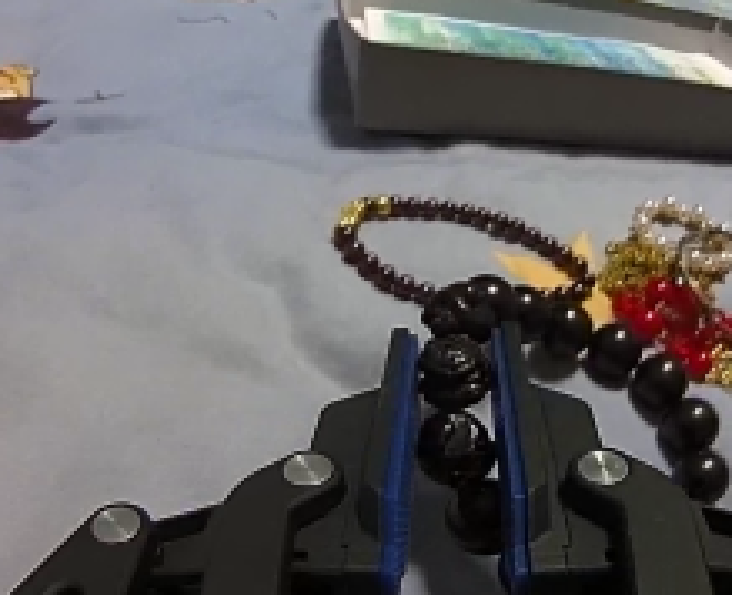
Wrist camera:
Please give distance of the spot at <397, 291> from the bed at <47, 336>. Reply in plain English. roughly 0.089 m
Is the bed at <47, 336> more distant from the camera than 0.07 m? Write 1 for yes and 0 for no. 1
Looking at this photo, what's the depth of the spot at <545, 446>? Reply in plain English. Roughly 0.083 m.
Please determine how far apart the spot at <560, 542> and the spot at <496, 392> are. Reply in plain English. Around 0.032 m, point to point.
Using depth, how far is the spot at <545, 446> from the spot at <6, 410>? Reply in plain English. Somewhere around 0.104 m.
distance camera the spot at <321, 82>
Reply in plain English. Close to 0.287 m.
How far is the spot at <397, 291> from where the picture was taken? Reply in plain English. 0.167 m from the camera.
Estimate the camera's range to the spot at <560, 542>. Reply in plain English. I'd say 0.069 m.
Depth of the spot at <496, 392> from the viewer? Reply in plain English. Looks like 0.098 m.
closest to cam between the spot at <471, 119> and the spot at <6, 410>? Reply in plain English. Looks like the spot at <6, 410>.
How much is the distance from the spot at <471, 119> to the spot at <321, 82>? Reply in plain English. Estimated: 0.084 m.
